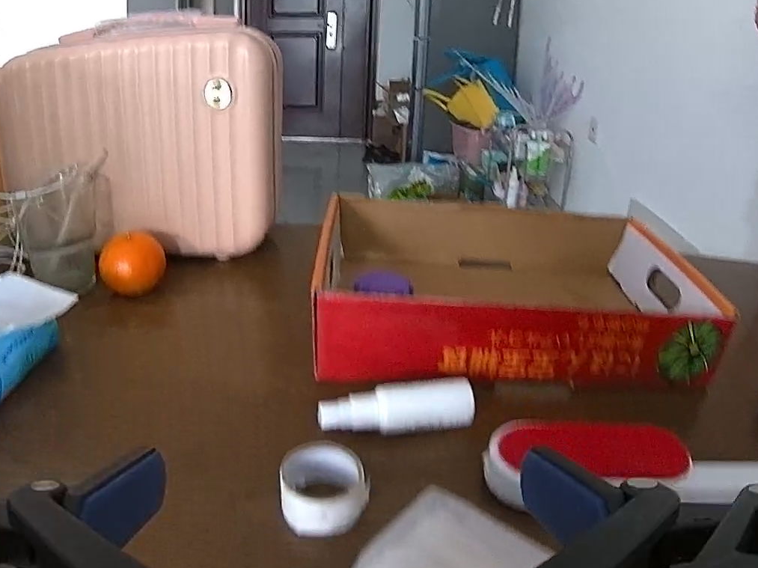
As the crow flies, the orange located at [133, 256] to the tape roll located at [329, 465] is 29.2 cm.
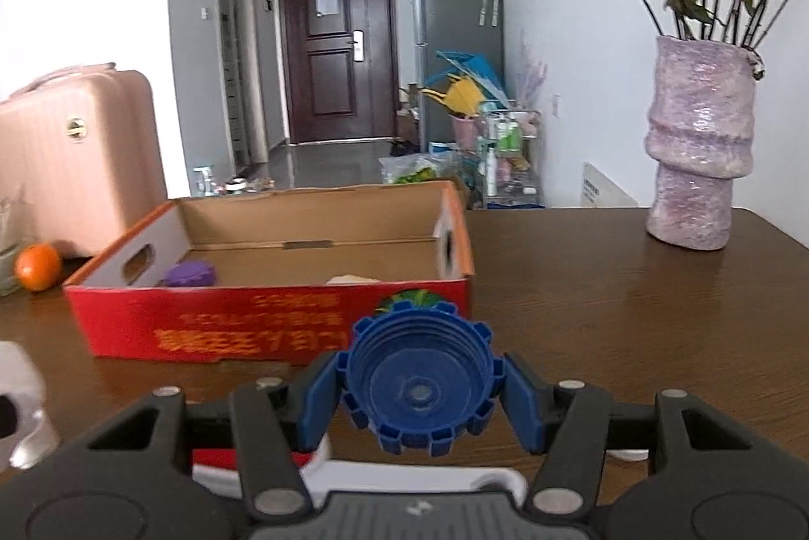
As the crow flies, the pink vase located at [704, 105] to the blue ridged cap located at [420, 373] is 44.8 cm.
